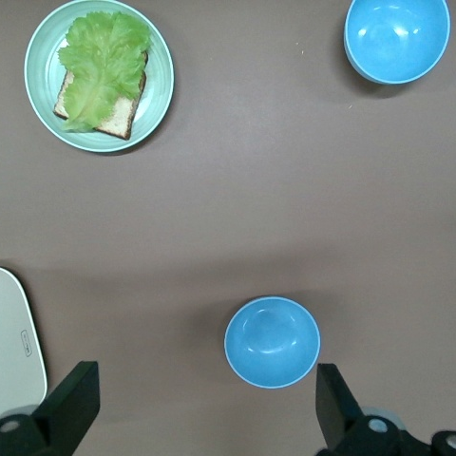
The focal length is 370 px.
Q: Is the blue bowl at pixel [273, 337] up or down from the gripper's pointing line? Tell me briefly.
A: Go down.
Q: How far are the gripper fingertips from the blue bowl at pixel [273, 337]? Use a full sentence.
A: The gap between the jaw tips and the blue bowl at pixel [273, 337] is about 414 millimeters.
